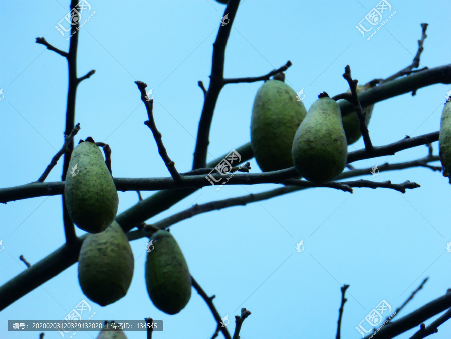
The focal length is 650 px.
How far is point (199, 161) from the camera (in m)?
1.190
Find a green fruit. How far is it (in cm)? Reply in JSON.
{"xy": [90, 189], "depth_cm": 86.4}
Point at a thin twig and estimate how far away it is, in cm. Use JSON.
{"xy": [158, 133], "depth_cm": 91.5}
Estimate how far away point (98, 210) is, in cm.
86.0
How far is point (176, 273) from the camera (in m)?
1.136
